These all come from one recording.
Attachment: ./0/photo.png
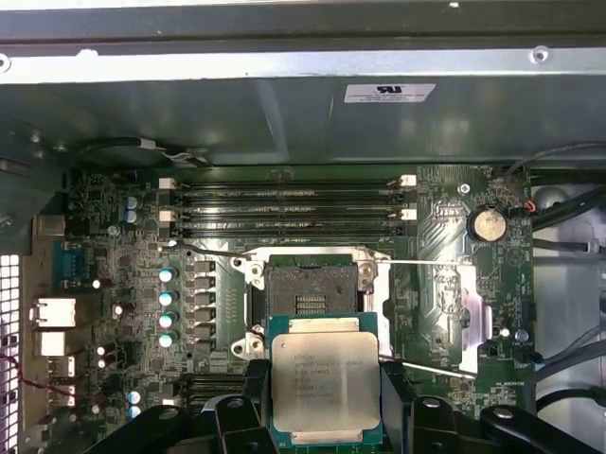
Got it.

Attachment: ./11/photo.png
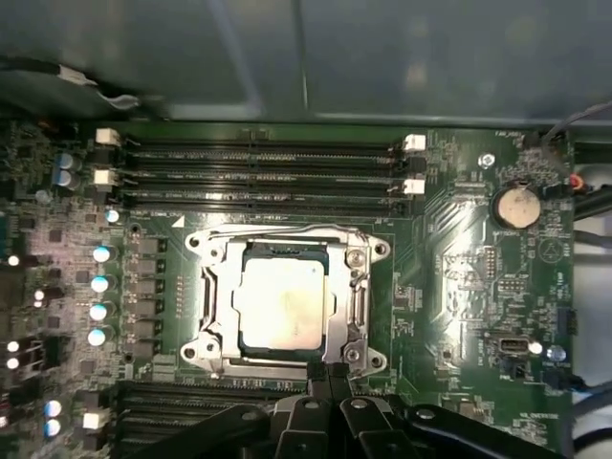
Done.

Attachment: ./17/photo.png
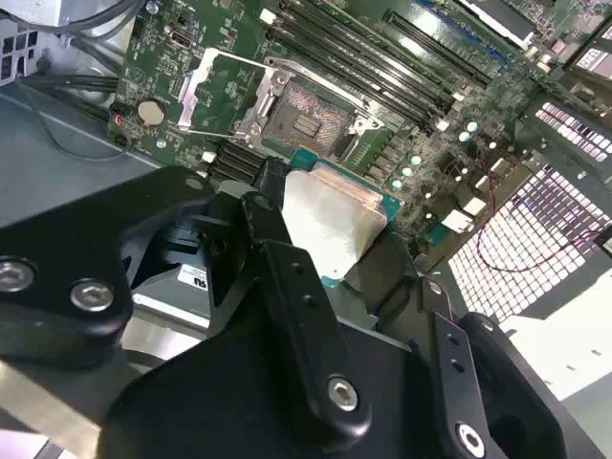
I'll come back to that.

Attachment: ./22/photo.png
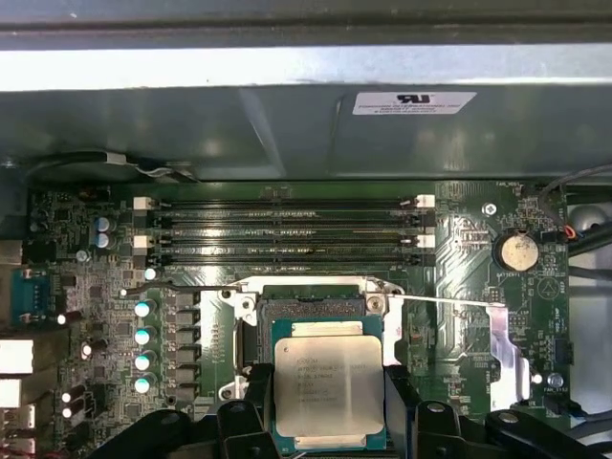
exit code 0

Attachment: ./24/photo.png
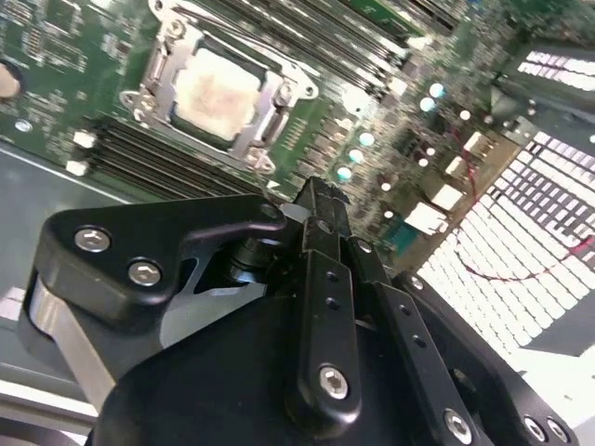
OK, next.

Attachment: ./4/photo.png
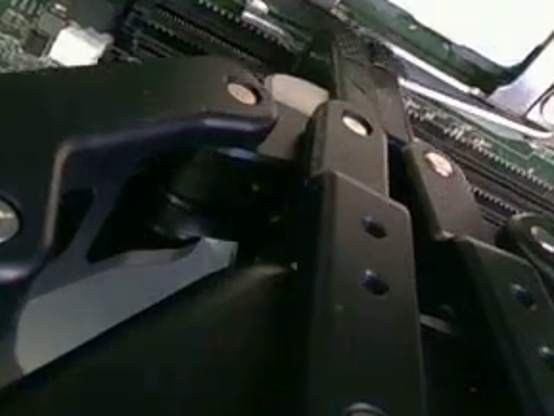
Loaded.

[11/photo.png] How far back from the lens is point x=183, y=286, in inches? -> 7.6 inches
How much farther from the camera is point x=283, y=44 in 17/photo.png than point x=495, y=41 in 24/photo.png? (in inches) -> 2.3 inches
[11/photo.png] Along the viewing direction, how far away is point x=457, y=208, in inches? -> 7.5 inches
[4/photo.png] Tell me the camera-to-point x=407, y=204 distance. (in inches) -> 4.6 inches
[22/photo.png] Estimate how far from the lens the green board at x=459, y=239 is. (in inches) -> 8.3 inches
